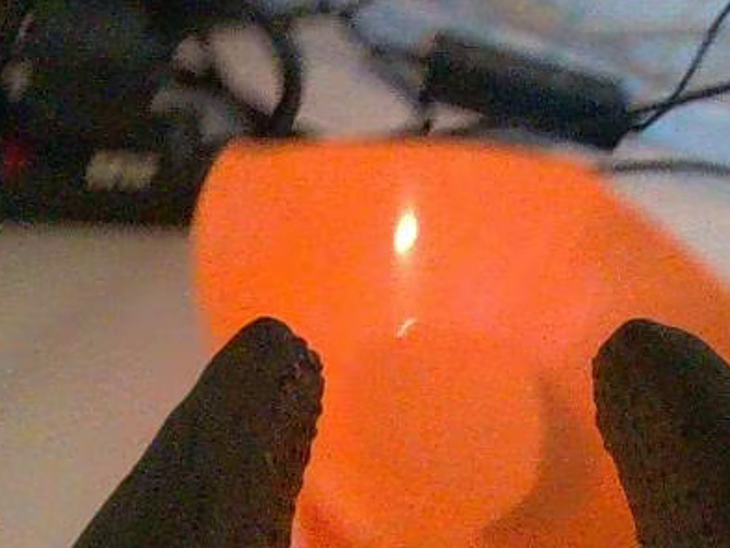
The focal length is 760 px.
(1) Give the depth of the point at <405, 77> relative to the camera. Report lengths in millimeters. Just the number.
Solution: 491
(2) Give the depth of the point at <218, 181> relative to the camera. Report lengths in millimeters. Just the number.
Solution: 215
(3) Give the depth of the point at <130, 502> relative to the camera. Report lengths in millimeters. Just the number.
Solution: 68
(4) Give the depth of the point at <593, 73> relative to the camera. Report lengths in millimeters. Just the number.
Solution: 494
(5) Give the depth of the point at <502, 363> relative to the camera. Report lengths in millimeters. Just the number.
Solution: 284
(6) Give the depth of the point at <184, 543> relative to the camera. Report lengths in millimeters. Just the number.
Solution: 62
